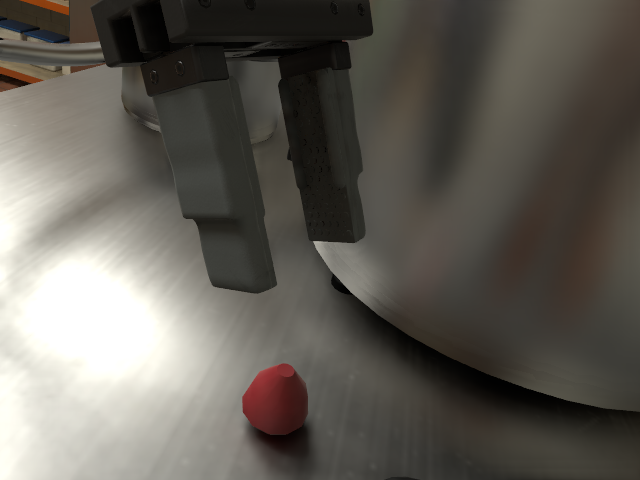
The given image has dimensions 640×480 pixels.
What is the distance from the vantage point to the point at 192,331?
0.261 metres

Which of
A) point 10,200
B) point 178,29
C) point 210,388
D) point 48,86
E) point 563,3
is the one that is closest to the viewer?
point 178,29

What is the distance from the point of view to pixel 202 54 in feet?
0.475

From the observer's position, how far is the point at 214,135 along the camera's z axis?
0.152m

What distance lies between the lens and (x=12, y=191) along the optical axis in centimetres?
32.9

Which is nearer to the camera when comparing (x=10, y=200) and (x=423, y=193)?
(x=423, y=193)

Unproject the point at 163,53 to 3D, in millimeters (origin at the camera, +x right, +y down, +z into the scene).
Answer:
(-51, -61, 155)

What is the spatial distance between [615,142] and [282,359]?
0.616 ft

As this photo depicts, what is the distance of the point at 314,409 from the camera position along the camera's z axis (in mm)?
237

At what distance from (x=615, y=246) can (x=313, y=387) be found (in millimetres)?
159

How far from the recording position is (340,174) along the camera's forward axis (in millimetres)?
203

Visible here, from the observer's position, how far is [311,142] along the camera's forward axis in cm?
20.9

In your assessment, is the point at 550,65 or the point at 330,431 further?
the point at 330,431

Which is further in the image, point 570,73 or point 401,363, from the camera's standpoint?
point 401,363

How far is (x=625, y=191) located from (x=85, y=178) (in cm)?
35.1

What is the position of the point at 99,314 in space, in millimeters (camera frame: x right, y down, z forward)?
(-118, 40, 255)

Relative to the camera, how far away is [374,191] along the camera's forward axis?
26.9cm

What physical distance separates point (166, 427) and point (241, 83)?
0.335m

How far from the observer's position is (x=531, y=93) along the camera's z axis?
0.202 m

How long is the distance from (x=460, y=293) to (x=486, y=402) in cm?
7.0

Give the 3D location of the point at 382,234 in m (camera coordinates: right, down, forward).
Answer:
(0.035, -0.003, 0.270)

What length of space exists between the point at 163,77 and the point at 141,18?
0.060 feet

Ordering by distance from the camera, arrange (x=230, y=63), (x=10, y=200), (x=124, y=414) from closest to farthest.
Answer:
1. (x=124, y=414)
2. (x=10, y=200)
3. (x=230, y=63)
